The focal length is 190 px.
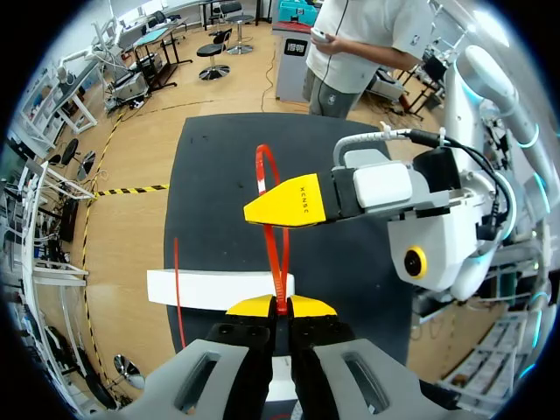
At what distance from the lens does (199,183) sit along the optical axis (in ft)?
1.425

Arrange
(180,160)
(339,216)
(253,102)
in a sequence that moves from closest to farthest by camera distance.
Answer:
1. (339,216)
2. (180,160)
3. (253,102)

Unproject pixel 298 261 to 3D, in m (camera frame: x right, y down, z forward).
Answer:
(0.033, 0.104, 0.422)

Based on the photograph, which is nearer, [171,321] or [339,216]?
[339,216]

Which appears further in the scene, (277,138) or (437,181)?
(277,138)

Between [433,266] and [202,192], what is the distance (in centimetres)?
46.5

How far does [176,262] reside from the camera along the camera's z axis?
0.910ft

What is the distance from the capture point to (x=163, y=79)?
4.662 feet

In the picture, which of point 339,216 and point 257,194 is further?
point 257,194

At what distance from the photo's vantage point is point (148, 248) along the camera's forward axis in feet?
3.460

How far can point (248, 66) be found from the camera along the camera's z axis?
1.606 m

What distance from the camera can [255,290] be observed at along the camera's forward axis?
0.954 feet

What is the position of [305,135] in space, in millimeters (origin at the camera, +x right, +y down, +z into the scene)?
(64, -242, 514)

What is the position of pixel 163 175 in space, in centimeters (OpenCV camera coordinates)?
(-93.9, -31.6, 119.2)

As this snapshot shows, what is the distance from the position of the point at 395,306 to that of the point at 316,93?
0.837m

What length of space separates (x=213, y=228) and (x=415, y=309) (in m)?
1.263

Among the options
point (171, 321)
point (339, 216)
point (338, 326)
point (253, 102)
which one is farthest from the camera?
point (253, 102)

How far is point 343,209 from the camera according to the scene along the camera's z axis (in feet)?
0.307

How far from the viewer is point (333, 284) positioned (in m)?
0.418

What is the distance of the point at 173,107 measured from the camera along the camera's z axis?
1356 millimetres

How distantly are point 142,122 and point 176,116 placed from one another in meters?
0.442

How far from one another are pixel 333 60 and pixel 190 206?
66.0 cm

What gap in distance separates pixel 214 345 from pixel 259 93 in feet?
6.268
